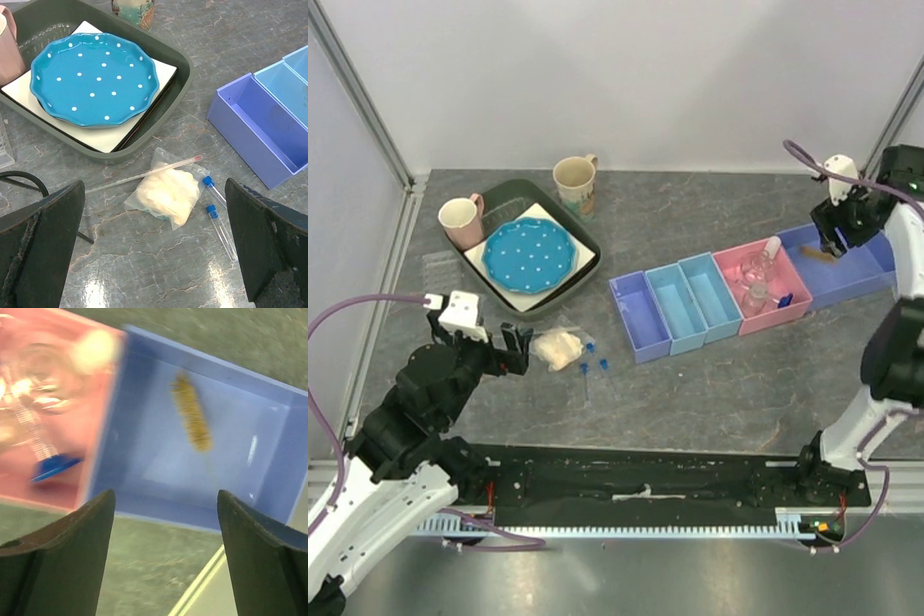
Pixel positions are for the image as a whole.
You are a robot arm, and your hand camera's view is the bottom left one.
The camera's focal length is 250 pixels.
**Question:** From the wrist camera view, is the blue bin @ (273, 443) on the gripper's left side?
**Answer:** No.

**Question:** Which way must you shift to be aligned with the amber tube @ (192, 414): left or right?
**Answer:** Right.

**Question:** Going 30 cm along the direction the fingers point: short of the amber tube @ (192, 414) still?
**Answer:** No.

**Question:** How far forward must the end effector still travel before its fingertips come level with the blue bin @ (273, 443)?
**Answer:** 15.4 cm.

